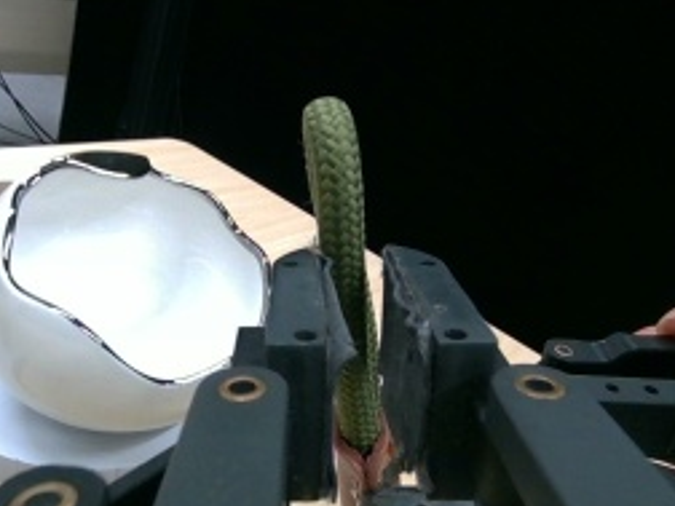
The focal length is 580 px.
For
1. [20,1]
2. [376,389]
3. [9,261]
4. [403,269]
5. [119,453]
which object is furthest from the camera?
[20,1]

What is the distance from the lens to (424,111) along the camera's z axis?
107.6 cm

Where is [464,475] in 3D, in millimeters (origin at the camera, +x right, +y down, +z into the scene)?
(18, 31, 82)

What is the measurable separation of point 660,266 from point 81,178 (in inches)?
35.76

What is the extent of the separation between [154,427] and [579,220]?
2.880 feet

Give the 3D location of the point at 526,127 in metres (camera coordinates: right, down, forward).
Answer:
(0.314, -0.210, 0.985)

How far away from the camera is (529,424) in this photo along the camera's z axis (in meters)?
0.07

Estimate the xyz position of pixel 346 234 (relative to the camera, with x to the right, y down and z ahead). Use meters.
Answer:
(0.001, -0.003, 0.096)

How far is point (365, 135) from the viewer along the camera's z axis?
1155 mm

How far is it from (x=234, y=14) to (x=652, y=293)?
0.98 metres

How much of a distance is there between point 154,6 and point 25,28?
513mm

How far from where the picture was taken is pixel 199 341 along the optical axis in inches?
11.91

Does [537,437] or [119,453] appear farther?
[119,453]

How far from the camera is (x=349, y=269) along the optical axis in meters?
0.10

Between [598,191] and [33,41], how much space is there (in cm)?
149.1

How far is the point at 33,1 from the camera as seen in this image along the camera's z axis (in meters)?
1.52

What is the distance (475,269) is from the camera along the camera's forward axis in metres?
1.09

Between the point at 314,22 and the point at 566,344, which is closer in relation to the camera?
the point at 566,344

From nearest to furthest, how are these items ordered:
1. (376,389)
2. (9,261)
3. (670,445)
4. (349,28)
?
(376,389)
(670,445)
(9,261)
(349,28)

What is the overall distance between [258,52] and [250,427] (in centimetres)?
128.1

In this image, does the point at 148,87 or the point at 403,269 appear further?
the point at 148,87

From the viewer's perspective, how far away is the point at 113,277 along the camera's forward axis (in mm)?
300

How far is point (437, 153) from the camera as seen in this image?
1.08 metres
